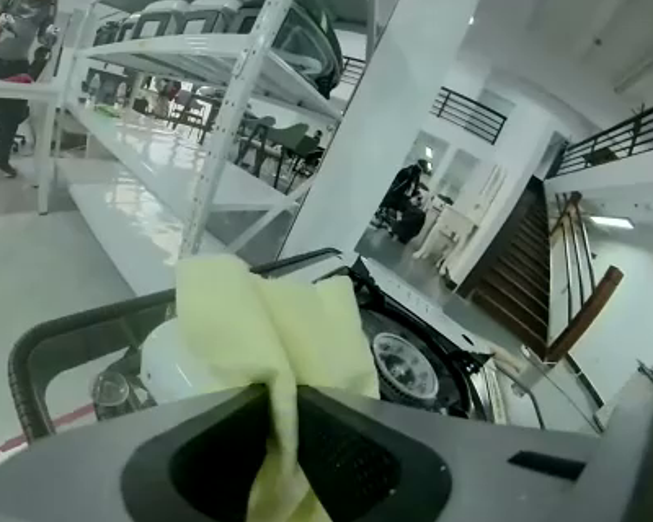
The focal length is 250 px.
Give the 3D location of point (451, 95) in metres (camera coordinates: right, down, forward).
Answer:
(3.042, -3.814, 4.995)

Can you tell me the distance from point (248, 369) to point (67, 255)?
1.40 m

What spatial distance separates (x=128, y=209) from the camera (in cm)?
115.4

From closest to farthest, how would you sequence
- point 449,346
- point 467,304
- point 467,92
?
point 449,346 → point 467,304 → point 467,92

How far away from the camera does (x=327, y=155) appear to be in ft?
2.82

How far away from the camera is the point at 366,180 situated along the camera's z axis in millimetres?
866

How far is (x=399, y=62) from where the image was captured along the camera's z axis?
2.314ft

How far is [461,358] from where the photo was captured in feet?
0.78

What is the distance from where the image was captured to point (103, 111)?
1019 millimetres

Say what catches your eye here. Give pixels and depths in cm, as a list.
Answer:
- burner (410, 367): 21.2 cm
- dark handle bar (72, 333): 13.3 cm
- cloth (268, 327): 11.2 cm

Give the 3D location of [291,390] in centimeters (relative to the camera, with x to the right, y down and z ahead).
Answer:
(-1.4, 5.8, 10.1)

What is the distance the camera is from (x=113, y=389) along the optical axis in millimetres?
129

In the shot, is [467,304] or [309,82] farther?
[467,304]

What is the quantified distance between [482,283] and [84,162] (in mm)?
4119

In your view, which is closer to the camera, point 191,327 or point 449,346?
point 191,327

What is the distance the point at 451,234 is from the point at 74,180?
3829 millimetres

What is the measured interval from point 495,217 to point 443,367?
2.75 metres

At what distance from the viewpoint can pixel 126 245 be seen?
92.1 centimetres
